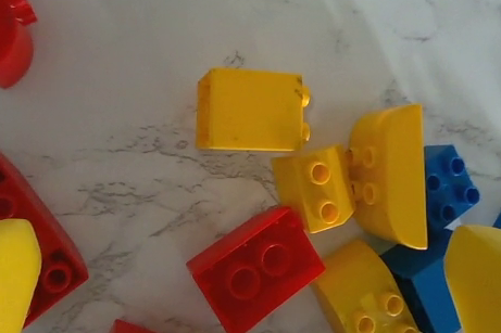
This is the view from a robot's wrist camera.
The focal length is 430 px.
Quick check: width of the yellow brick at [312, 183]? approximately 3.1 cm
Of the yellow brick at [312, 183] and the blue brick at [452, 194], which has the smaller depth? the yellow brick
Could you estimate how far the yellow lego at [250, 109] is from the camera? approximately 16.7 cm
